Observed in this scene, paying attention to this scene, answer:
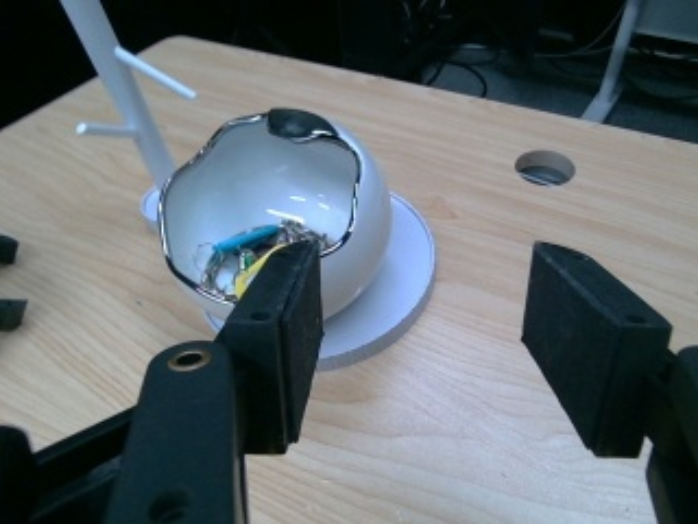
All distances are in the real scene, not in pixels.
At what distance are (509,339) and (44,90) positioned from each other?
1.265 metres

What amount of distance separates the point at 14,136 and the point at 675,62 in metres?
2.098

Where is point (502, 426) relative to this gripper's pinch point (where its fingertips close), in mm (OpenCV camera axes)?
(67, 84, 144)

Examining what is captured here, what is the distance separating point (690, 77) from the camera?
164.0 centimetres

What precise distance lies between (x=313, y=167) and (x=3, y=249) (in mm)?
256

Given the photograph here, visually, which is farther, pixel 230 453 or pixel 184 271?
pixel 184 271

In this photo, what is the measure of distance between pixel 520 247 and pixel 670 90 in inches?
68.37

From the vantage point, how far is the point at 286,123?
0.264 m

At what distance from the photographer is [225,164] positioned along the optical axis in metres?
0.317

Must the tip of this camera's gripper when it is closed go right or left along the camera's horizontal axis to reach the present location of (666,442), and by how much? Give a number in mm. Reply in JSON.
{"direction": "right", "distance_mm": 29}

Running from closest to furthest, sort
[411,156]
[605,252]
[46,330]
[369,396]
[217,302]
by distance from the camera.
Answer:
[217,302] < [369,396] < [605,252] < [46,330] < [411,156]

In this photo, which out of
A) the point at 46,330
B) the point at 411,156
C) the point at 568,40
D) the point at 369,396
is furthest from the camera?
the point at 568,40

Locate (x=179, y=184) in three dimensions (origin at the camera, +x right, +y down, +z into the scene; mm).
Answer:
(-103, -48, 301)

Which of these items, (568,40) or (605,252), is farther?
(568,40)

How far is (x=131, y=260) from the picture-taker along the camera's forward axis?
0.383 m

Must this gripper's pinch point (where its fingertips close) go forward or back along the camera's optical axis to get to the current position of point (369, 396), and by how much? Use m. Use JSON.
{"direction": "forward", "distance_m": 0.167}

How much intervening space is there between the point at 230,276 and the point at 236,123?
0.095m

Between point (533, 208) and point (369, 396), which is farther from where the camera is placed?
point (533, 208)

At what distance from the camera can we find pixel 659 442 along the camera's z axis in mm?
67

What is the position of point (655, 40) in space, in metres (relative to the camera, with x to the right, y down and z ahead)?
(1.182, -0.855, 1.730)

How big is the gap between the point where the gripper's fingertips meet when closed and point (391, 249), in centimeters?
22.3

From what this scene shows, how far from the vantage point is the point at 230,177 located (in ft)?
1.061

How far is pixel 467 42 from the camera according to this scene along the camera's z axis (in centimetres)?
196.8

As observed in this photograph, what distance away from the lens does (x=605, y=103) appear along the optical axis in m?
1.482

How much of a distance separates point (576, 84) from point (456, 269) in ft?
5.556

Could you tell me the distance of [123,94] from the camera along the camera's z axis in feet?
1.082

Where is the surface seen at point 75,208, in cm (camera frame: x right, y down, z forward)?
(-24.2, -4.7, 43.8)
